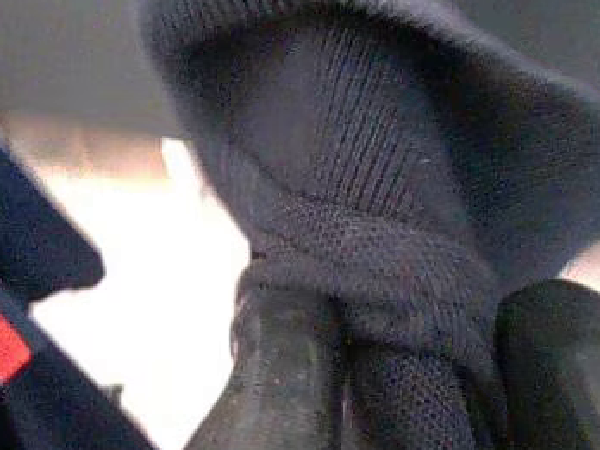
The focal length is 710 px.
- pixel x=237, y=433 or pixel x=557, y=187 farther away: Pixel x=557, y=187.
- pixel x=297, y=156 depth value: 3.6 inches.
- real distance pixel x=237, y=433 to pixel x=476, y=56: 2.2 inches.
